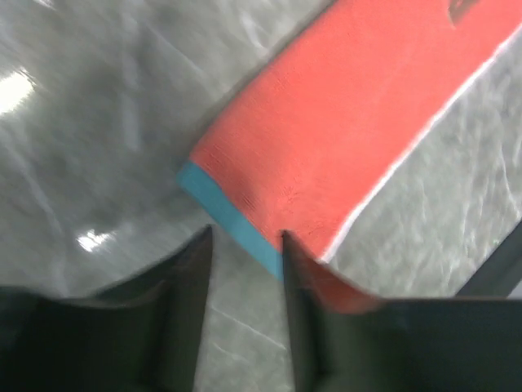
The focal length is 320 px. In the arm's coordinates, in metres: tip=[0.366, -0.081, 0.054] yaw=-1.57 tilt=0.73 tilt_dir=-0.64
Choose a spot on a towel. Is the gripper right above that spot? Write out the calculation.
Towel: pixel (308, 142)
Where the gripper would land: (217, 209)
Offset right in the image ≈ 0.062 m
Offset up in the image ≈ 0.035 m
Image right, in the arm's axes = (cos(yaw), sin(yaw)) = (cos(-1.57), sin(-1.57)) = (0.001, -1.000)
Image up, in the arm's axes = (-sin(yaw), cos(yaw)) = (1.000, 0.001)
Move = offset right · image right + offset up · image up = 0.062 · (0.001, -1.000) + 0.035 · (1.000, 0.001) = (0.035, -0.062) m
New position = tip + move = (0.366, -0.081) + (0.035, -0.062) = (0.401, -0.143) m
Length of the move = √(0.035² + (-0.062)²) = 0.071 m
Lined up (within 0.02 m)? 0.071 ≥ 0.02, so no
